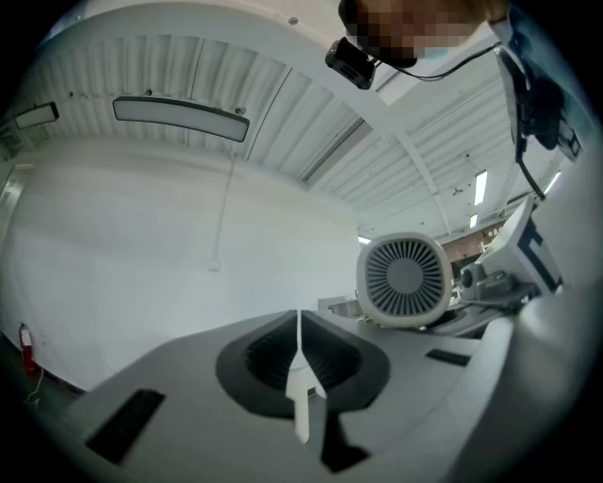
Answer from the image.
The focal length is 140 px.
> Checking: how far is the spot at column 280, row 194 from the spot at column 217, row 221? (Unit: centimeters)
That's roughly 77.0 centimeters.
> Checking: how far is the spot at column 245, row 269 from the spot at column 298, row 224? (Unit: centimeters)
That's roughly 77.0 centimeters.
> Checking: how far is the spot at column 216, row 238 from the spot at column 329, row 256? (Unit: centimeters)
That's roughly 124.3 centimeters.
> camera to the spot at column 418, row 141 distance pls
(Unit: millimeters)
Roughly 1179 millimeters from the viewpoint.
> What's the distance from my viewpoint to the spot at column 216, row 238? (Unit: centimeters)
108.5 centimeters from the camera.
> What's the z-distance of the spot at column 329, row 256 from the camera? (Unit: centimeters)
Roughly 171.5 centimeters from the viewpoint.
